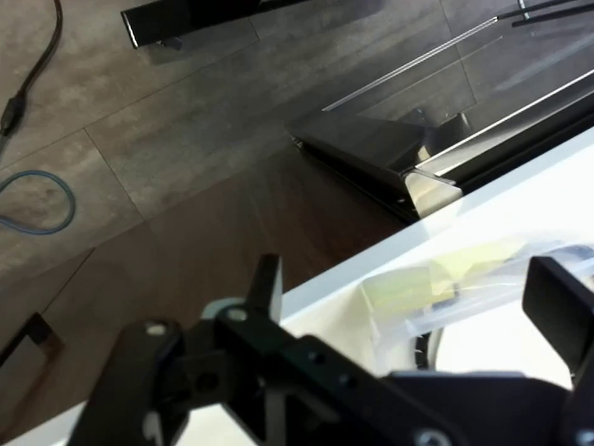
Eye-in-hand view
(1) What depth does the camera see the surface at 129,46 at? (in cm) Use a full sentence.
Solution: Along the camera's viewing axis, the surface at 129,46 is 101.2 centimetres out.
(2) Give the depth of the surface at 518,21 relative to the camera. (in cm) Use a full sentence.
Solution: The camera is separated from the surface at 518,21 by 99.0 centimetres.
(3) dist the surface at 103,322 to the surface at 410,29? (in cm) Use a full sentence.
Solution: Between the surface at 103,322 and the surface at 410,29, the distance is 93.8 centimetres.
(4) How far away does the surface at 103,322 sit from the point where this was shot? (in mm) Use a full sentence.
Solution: The surface at 103,322 has a depth from the camera of 585 millimetres.
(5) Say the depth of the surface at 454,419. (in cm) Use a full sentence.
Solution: The surface at 454,419 sits 8.2 centimetres from the camera.
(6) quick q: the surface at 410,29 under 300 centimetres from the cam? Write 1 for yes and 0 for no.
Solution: 1
